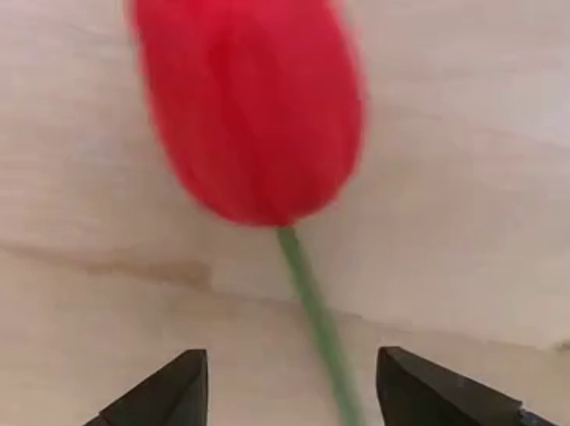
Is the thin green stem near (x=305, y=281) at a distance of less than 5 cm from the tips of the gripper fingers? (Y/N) Y
